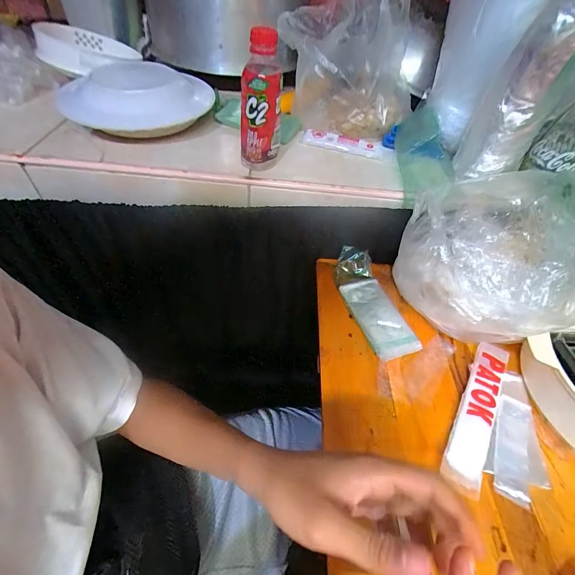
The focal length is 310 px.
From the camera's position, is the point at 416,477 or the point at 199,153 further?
the point at 199,153

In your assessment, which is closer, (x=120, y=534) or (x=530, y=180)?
(x=120, y=534)

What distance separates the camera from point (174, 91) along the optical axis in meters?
0.473

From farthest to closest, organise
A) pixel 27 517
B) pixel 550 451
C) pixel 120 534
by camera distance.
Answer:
pixel 550 451 > pixel 120 534 > pixel 27 517

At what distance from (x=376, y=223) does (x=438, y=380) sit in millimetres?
228

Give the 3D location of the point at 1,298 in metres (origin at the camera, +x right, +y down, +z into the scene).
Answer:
(-0.223, 0.009, 0.245)

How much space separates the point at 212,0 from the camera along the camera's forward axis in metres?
0.545

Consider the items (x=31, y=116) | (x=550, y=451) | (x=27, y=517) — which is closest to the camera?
(x=27, y=517)

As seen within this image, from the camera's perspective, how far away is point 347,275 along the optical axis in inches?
19.56

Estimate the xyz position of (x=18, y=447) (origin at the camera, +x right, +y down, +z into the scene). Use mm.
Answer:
(-210, 125, 245)

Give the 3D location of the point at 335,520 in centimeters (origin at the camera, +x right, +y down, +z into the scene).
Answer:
(2.9, 14.0, 18.9)

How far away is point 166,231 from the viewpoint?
45.1 centimetres

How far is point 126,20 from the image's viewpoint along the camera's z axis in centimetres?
62.7

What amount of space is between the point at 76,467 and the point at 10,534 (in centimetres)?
7.3

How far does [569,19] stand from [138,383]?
1.911ft

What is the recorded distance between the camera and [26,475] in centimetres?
25.1

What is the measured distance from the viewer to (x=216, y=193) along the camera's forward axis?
433mm

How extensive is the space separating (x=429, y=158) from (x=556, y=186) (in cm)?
16.2

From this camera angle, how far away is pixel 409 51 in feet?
1.722

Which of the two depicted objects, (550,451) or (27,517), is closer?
(27,517)

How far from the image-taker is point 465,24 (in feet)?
1.375

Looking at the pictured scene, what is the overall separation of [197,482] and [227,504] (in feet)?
0.182

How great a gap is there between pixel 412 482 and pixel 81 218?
0.494 metres
